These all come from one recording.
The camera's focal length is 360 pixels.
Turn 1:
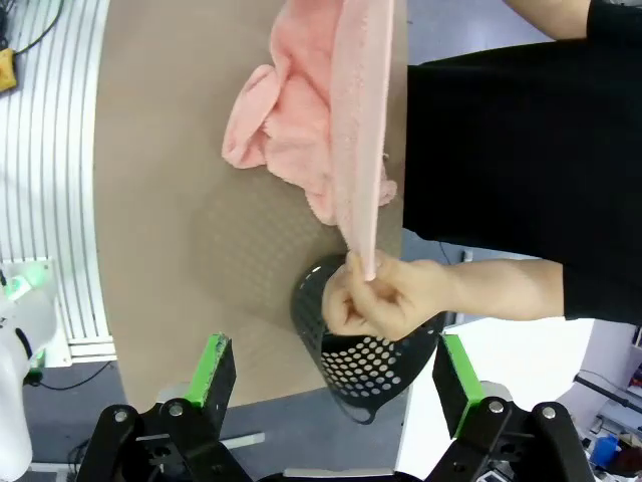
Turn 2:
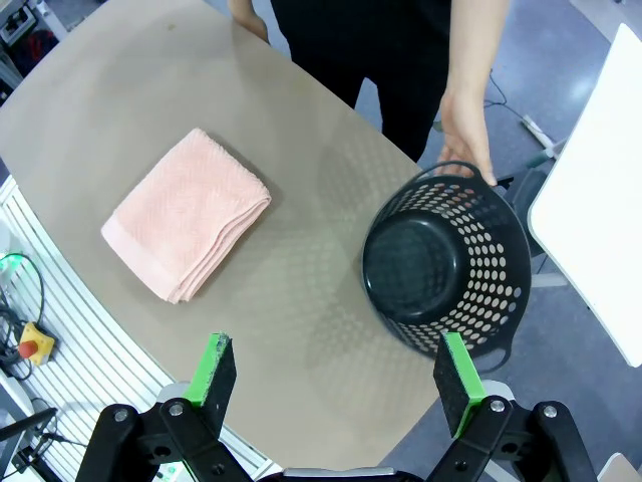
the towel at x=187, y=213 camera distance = 576 mm
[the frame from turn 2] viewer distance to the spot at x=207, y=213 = 579 mm
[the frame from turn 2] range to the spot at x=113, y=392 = 701 mm
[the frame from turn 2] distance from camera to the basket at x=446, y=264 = 658 mm
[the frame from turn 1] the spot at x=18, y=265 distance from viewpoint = 570 mm
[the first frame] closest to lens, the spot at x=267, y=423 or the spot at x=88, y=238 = The spot at x=88, y=238
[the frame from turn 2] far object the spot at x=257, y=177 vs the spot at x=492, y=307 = The spot at x=257, y=177
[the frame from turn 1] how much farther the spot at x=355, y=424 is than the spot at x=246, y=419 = 325 mm
